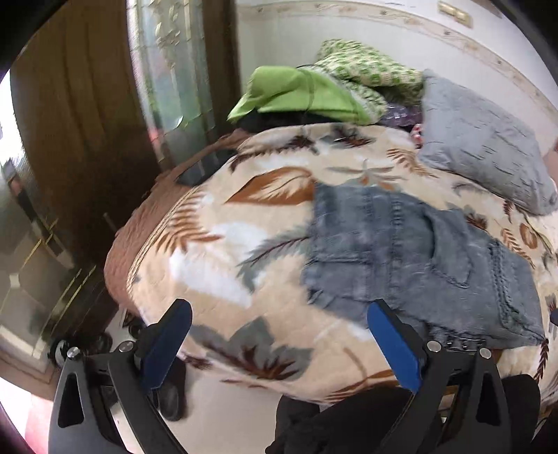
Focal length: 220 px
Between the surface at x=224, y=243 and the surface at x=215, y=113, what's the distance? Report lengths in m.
0.890 metres
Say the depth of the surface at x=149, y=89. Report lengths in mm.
508 millimetres
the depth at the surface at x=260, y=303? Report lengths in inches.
9.0 inches
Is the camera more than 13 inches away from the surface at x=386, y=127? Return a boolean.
true
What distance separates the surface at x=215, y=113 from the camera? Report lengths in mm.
871 millimetres
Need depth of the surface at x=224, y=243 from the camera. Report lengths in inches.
10.8 inches
